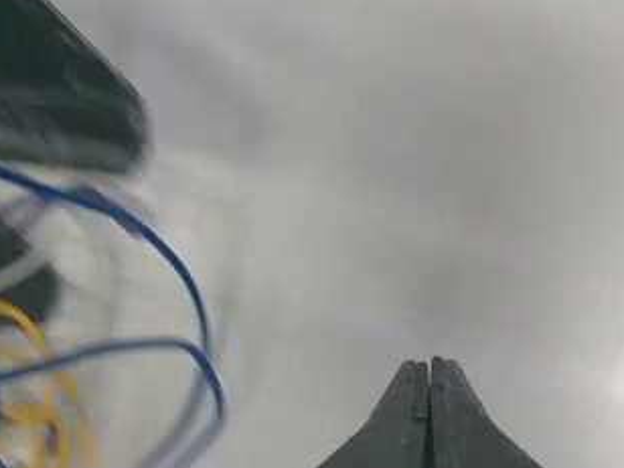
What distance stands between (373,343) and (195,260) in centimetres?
4.5

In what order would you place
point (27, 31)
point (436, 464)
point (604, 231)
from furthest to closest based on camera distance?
point (604, 231)
point (27, 31)
point (436, 464)

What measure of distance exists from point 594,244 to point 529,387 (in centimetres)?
3.5

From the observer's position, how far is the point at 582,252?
0.17 m

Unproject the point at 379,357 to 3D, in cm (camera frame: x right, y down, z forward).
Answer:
(1.5, 2.8, 17.6)

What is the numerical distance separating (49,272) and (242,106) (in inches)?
2.34

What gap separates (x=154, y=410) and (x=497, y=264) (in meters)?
0.09

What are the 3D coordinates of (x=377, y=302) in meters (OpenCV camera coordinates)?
(0.015, 0.015, 0.177)

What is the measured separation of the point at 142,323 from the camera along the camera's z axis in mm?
189

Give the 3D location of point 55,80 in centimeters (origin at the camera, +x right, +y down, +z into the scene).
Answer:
(-3.4, -2.1, 11.4)

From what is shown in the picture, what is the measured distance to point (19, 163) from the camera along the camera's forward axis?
114 mm

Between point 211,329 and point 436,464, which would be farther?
point 211,329

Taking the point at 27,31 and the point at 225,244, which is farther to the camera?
the point at 225,244

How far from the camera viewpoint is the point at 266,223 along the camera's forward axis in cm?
18.3

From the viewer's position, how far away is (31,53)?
11.4 cm

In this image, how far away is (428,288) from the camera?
0.17 metres

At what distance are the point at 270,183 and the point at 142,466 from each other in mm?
72

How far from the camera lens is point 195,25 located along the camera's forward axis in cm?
18.8

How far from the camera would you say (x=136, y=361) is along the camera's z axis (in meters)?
0.19

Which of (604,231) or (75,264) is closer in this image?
(604,231)

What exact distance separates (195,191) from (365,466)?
0.11 metres

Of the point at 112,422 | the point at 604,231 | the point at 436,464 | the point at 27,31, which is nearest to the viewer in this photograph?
the point at 436,464

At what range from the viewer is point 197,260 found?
0.19 metres
